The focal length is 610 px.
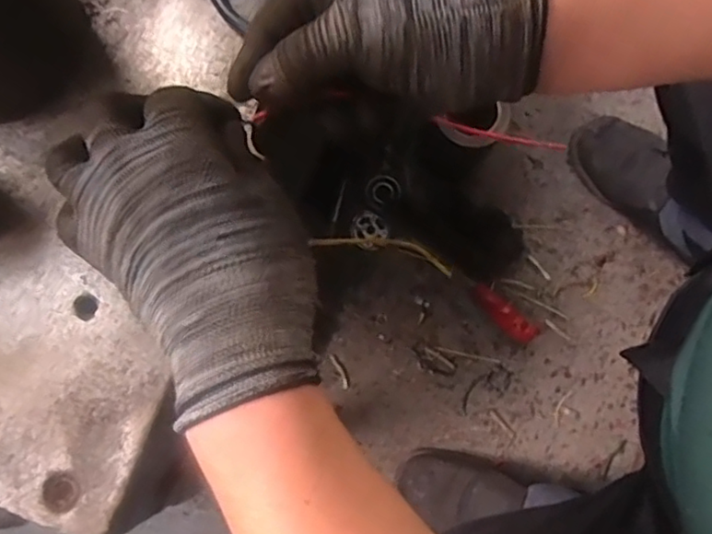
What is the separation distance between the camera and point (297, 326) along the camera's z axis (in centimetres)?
26.0

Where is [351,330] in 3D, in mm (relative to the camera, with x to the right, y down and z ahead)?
(-6, 81, 790)

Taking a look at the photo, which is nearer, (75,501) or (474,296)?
(75,501)

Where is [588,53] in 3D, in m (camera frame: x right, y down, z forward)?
(0.114, -0.105, 0.301)

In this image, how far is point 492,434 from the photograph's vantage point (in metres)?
0.766

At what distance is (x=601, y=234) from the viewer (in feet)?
2.670

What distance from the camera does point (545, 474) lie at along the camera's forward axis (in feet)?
2.477

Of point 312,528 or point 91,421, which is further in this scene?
point 91,421

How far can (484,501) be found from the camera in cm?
68.9

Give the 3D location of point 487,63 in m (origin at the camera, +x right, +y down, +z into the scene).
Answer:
(0.061, -0.094, 0.285)

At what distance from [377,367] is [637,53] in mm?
544

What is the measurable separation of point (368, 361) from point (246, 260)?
54.8 cm

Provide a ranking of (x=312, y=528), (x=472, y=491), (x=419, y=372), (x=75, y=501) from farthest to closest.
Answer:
1. (x=419, y=372)
2. (x=472, y=491)
3. (x=75, y=501)
4. (x=312, y=528)

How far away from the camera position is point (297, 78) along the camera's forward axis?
0.297m

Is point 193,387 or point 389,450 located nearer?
point 193,387

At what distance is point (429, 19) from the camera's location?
0.889 ft

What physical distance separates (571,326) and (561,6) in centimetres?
57.3

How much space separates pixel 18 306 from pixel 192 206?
0.173 meters

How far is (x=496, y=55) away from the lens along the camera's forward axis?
28.2 centimetres

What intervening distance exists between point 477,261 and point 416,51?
556 millimetres

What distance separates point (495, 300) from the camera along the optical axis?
0.772 meters

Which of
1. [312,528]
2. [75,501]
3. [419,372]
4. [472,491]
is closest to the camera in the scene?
[312,528]

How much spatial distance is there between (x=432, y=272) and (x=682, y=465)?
0.478 m
